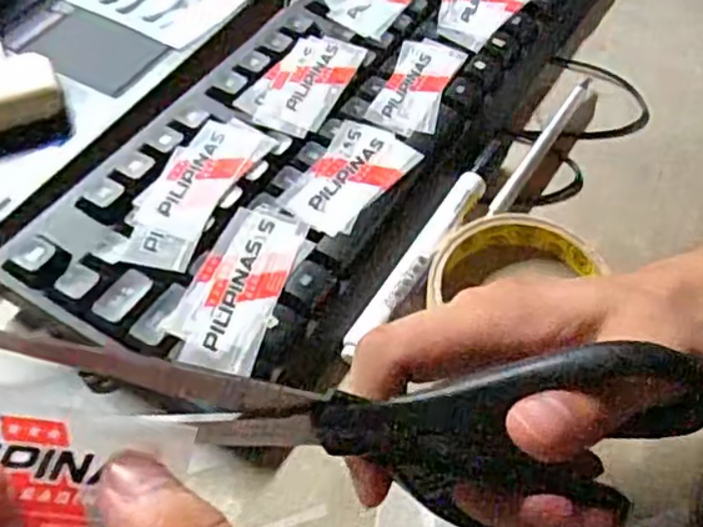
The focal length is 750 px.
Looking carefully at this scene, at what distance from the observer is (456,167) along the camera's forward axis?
384mm

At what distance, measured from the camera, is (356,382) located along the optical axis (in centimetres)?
22.3

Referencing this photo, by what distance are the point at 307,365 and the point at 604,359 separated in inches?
6.53

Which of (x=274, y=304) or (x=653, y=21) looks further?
(x=653, y=21)

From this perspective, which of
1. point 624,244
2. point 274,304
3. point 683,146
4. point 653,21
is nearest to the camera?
point 274,304

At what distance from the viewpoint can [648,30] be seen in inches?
18.72

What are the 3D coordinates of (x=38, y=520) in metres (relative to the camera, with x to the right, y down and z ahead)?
(-0.065, 0.054, 0.182)

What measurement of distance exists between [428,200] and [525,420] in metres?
0.20

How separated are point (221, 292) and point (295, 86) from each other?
125mm

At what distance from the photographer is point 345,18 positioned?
1.410 ft

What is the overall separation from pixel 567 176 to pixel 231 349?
0.668 ft

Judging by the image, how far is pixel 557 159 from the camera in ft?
1.34

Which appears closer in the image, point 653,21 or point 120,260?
point 120,260

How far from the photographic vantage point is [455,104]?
402 mm

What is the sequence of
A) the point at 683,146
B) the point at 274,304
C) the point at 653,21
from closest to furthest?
1. the point at 274,304
2. the point at 683,146
3. the point at 653,21

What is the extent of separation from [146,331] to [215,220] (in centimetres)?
5.7

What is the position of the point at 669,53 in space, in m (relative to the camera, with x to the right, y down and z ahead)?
(0.213, -0.141, 0.464)

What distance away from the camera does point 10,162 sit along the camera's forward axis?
404 millimetres

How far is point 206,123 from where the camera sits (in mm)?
383

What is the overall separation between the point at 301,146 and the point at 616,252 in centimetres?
17.1

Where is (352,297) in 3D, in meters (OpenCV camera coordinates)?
(0.002, 0.014, 0.346)

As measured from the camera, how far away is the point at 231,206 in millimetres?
359

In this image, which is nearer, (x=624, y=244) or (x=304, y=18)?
(x=624, y=244)
